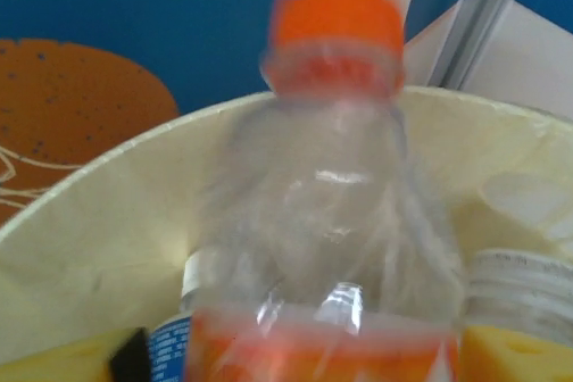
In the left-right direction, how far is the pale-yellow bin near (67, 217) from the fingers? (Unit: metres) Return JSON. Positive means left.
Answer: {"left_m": 0.070}
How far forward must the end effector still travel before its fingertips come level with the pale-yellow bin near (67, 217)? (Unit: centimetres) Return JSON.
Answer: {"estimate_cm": 4.6}
